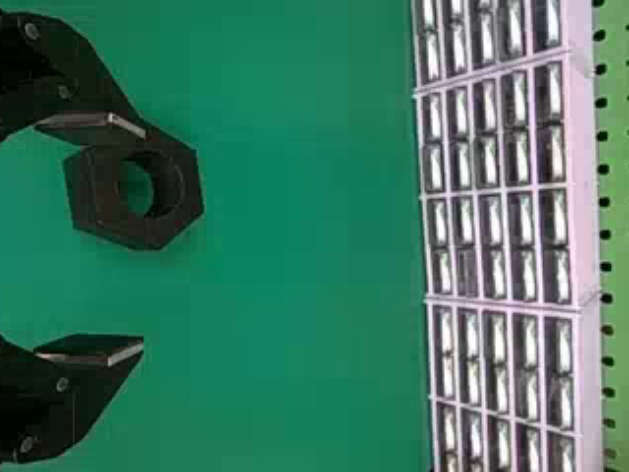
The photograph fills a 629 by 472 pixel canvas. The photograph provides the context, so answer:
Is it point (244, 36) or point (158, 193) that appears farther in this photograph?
point (244, 36)

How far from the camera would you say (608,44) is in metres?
0.610

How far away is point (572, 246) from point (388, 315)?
25.9cm

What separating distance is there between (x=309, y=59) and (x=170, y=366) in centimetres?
37.4

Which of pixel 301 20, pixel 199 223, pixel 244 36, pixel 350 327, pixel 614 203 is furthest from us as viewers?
pixel 614 203

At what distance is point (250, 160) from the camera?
1.464 ft

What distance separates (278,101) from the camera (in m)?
0.476

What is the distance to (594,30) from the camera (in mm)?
621

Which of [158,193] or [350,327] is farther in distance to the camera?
[350,327]

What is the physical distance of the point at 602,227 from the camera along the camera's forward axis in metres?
0.634

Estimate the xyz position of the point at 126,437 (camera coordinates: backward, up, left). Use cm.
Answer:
(-34.9, -16.6, 15.4)

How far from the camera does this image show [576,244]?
54.2 centimetres

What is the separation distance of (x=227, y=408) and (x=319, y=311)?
15.4 cm

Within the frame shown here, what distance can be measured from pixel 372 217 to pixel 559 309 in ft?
0.901

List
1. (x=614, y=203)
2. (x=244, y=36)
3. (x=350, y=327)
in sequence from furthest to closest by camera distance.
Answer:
(x=614, y=203) > (x=350, y=327) > (x=244, y=36)

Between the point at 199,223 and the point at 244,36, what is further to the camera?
the point at 244,36

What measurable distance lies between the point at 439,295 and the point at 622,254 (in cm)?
27.8

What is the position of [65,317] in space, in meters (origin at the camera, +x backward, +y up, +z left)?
(-0.321, -0.061, 0.186)

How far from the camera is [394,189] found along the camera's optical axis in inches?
24.76

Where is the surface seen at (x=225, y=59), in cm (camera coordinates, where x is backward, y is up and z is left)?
(-42.7, 17.6, 8.9)

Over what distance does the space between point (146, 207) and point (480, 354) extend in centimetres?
50.1

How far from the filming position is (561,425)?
55.4cm

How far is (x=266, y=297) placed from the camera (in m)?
0.456
